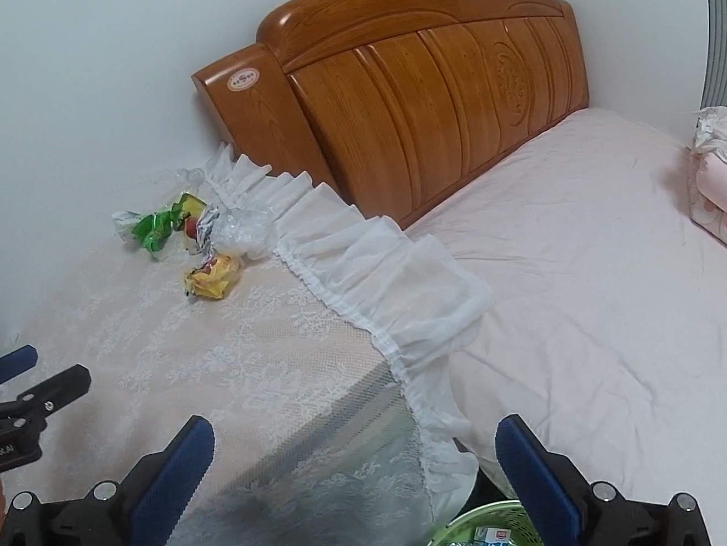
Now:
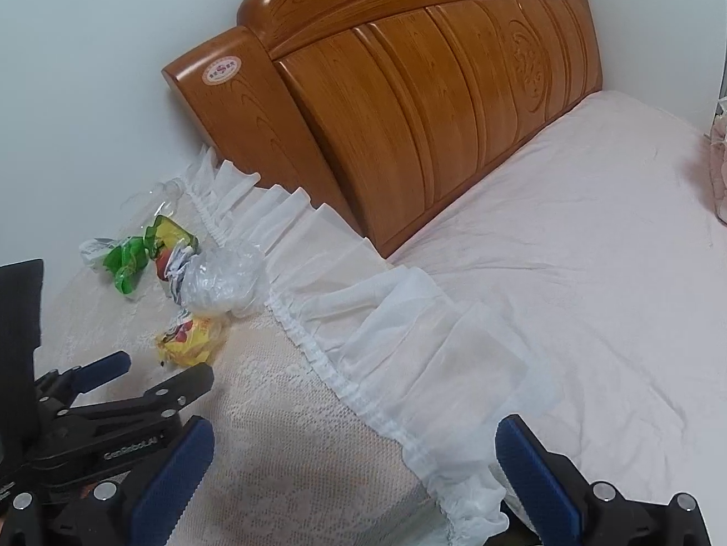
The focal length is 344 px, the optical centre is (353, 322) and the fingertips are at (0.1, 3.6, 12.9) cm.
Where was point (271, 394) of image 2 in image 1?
[274, 309]
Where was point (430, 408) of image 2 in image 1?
[393, 307]
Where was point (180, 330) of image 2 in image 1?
[206, 266]
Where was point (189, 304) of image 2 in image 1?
[217, 243]
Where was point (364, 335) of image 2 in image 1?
[345, 261]
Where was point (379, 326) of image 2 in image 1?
[356, 254]
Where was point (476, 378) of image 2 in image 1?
[428, 288]
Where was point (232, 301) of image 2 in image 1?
[249, 245]
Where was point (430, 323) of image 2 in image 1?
[396, 256]
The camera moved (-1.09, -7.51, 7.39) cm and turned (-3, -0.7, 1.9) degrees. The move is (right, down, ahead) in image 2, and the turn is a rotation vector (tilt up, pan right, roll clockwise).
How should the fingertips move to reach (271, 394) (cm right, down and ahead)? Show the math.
Match in image 1: (274, 309)
Lens distortion: small
Without the rotation = (274, 309) rotated by (3, 0.7, -1.9) degrees = (277, 294)
Disparity in y = 294 - 394 = -100 px
Pixels from centre = 294 - 322 = -28 px
Depth = (focal length * move down - pixels from centre * move ahead) / disparity = (344 * (-7.51) - (-28) * 7.39) / (-100) = (-2583.44 - (-206.92)) / (-100) = -2376.52 / (-100) = 23.8 cm
Right of the camera: about -5.9 cm
Down from the camera: about 5.1 cm
From the fingertips = (right, down, depth) - fingertips = (-5.9, 5.1, 23.8) - (0.1, 3.6, 12.9) = (-6.0, 1.5, 10.9) cm
Is that point where the fingertips would close? no
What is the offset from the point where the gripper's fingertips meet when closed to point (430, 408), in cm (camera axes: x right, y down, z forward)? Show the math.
Match in image 1: (393, 307)
Lens distortion: small
Without the rotation = (393, 307) rotated by (3, 0.7, -1.9) degrees = (397, 287)
Disparity in y = 287 - 408 = -121 px
Pixels from centre = 287 - 322 = -35 px
Depth = (focal length * move down - pixels from centre * move ahead) / disparity = (344 * (-7.51) - (-35) * 7.39) / (-121) = (-2583.44 - (-258.65)) / (-121) = -2324.79 / (-121) = 19.2 cm
Right of the camera: about 4.5 cm
Down from the camera: about 5.0 cm
From the fingertips = (right, down, depth) - fingertips = (4.5, 5.0, 19.2) - (0.1, 3.6, 12.9) = (4.4, 1.4, 6.3) cm
Is that point where the fingertips would close? no
